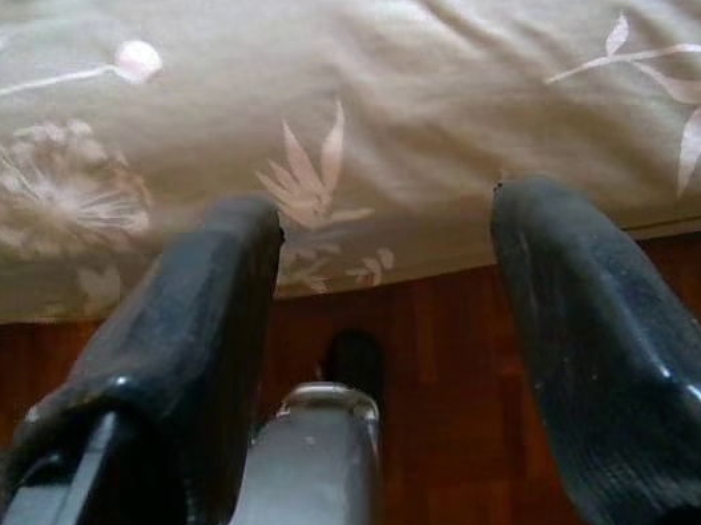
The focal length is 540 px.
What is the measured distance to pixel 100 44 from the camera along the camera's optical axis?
249 millimetres

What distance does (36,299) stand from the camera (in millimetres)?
331

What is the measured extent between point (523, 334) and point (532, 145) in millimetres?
192

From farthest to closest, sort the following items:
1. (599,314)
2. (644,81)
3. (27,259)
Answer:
(27,259)
(644,81)
(599,314)

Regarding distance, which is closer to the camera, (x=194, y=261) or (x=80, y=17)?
(x=194, y=261)

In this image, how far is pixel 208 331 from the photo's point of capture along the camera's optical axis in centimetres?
6.1

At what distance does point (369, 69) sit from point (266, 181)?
0.240 feet

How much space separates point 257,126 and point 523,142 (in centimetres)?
12.8

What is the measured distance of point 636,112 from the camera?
242mm

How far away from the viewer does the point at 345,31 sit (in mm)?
242

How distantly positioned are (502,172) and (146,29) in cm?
18.2

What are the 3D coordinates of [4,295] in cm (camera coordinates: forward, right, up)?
(32.6, -20.8, -2.0)

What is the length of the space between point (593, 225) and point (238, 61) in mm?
214

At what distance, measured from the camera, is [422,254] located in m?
0.304

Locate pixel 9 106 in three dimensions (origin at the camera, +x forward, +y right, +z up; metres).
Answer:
(0.255, -0.162, 0.074)

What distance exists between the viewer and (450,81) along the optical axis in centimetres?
24.2

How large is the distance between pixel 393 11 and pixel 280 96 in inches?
2.57

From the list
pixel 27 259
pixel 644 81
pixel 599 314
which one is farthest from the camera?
pixel 27 259

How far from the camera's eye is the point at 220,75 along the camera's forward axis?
0.247 meters

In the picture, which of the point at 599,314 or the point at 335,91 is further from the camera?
the point at 335,91

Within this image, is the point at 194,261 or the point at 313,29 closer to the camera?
the point at 194,261

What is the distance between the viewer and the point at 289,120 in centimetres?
25.0

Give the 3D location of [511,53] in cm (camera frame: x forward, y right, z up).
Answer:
(23.7, 7.4, 9.6)
